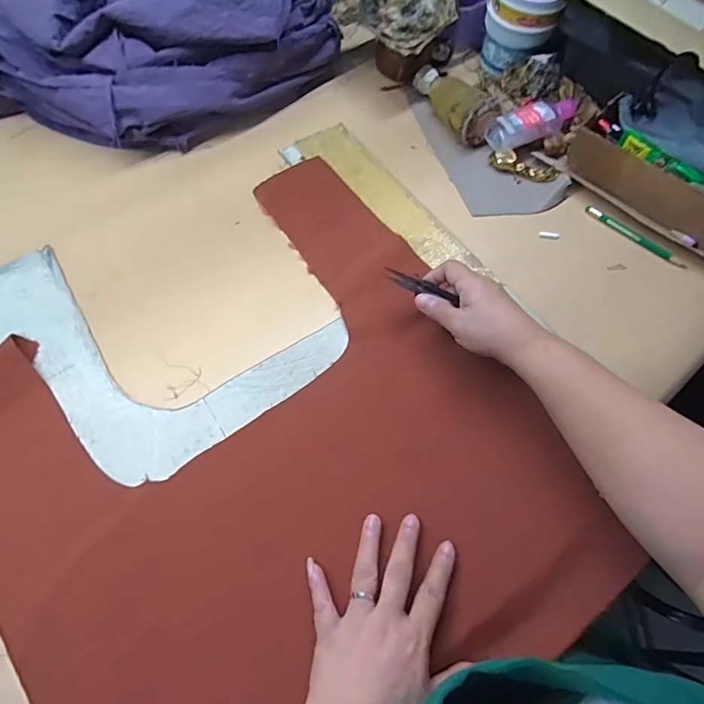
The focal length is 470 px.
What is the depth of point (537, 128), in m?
0.55
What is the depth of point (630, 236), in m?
0.51
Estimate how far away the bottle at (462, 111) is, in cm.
59.0
